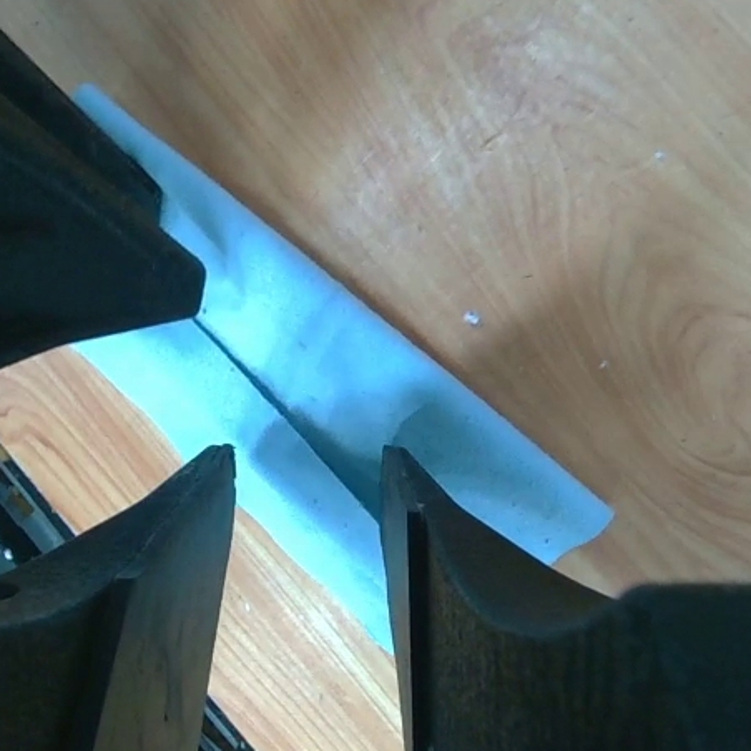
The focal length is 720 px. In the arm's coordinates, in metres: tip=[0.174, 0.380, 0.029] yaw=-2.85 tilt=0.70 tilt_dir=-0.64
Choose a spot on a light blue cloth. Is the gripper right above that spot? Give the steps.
Light blue cloth: at (284, 377)
Spot straight below the gripper: (324, 448)
Offset right in the image ≈ -0.009 m
Offset up in the image ≈ 0.014 m
Image right, in the arm's axes = (cos(yaw), sin(yaw)) = (cos(-2.85), sin(-2.85)) = (-0.958, -0.287)
Image up, in the arm's axes = (-sin(yaw), cos(yaw)) = (0.287, -0.958)
Move = offset right × image right + offset up × image up = -0.009 × (-0.958, -0.287) + 0.014 × (0.287, -0.958) = (0.013, -0.011) m
Goal = tip + move = (0.174, 0.380) + (0.013, -0.011) = (0.187, 0.369) m
Length of the move = √(0.013² + (-0.011)²) = 0.017 m
Lined up (within 0.02 m)? 0.017 < 0.02, so yes
